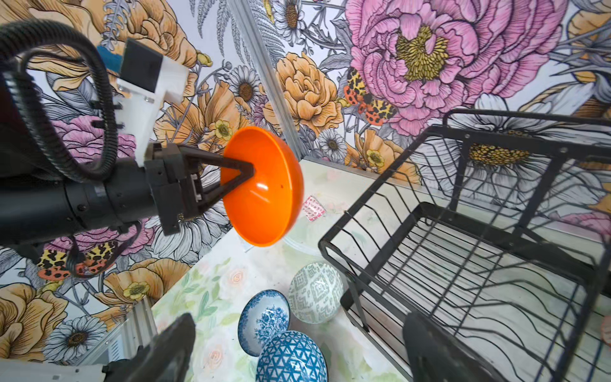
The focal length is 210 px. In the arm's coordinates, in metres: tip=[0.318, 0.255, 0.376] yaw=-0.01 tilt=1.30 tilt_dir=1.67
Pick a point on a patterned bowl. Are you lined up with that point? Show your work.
Patterned bowl: pixel (266, 313)
Spot straight below the gripper: below the picture
Offset right in the picture ≈ -0.208 m
Offset up in the picture ≈ 0.161 m
Picture right, in the arm's axes = (cos(yaw), sin(yaw)) = (cos(-0.01), sin(-0.01)) = (1.000, -0.010)
Picture up, in the arm's axes = (-sin(yaw), cos(yaw)) = (0.010, 1.000)
Move = offset right × picture right + offset up × picture up = -0.208 × (1.000, -0.010) + 0.161 × (0.010, 1.000) = (-0.206, 0.163) m
New position = tip + move = (0.318, 0.255) + (-0.206, 0.163) = (0.112, 0.418) m
Distance to move = √((-0.206)² + 0.163²) = 0.263 m
Lined up (within 0.02 m)? 0.263 ≥ 0.02, so no
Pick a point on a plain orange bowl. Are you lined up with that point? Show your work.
Plain orange bowl: pixel (264, 202)
Spot straight below the gripper: below the picture
Offset right in the picture ≈ -0.068 m
Offset up in the picture ≈ 0.160 m
Picture right, in the arm's axes = (cos(yaw), sin(yaw)) = (cos(-0.01), sin(-0.01)) = (1.000, -0.010)
Picture up, in the arm's axes = (-sin(yaw), cos(yaw)) = (0.010, 1.000)
Move = offset right × picture right + offset up × picture up = -0.068 × (1.000, -0.010) + 0.160 × (0.010, 1.000) = (-0.066, 0.161) m
New position = tip + move = (0.318, 0.255) + (-0.066, 0.161) = (0.252, 0.416) m
Distance to move = √((-0.066)² + 0.161²) = 0.174 m
Lined up (within 0.02 m)? 0.174 ≥ 0.02, so no
